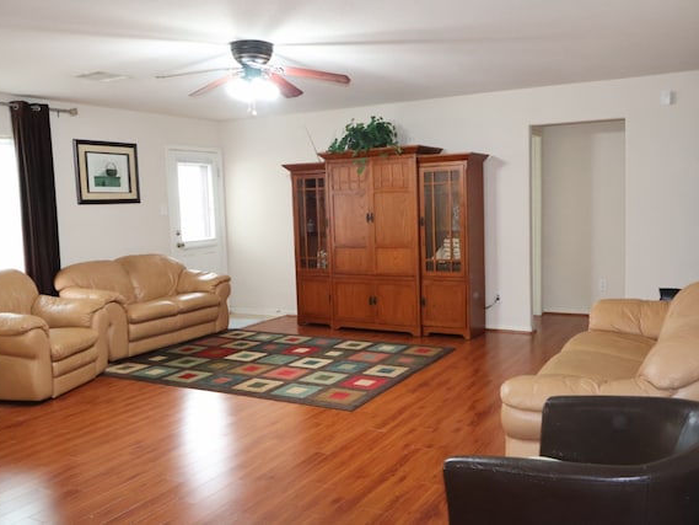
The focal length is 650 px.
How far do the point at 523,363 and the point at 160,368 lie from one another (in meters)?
2.95

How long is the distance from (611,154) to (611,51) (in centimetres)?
250

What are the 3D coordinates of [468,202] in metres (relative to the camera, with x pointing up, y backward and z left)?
(0.56, -5.97, -1.10)

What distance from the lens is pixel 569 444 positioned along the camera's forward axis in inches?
86.4

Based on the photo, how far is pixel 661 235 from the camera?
5593mm

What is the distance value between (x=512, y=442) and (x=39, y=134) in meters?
5.01

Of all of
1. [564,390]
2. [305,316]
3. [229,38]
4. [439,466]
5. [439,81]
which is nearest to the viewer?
[564,390]

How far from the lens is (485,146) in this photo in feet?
20.7

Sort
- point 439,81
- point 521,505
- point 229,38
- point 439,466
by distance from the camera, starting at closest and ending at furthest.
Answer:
1. point 521,505
2. point 439,466
3. point 229,38
4. point 439,81

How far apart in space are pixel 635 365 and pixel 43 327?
376 centimetres

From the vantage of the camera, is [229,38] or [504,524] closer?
[504,524]

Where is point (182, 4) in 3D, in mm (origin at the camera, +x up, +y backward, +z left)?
(1294, -3273, 837)

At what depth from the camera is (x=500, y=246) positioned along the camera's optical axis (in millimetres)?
6357

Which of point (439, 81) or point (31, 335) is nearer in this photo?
point (31, 335)

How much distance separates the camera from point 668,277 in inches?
221

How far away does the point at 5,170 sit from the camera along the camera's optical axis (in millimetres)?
5749

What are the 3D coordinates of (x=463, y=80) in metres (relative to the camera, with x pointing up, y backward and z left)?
(1.56, -5.54, -0.98)

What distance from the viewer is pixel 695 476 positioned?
161cm

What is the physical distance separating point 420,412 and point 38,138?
4210 mm

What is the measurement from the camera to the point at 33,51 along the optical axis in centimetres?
419

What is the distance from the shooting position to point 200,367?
5.33 metres

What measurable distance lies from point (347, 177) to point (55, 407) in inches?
133
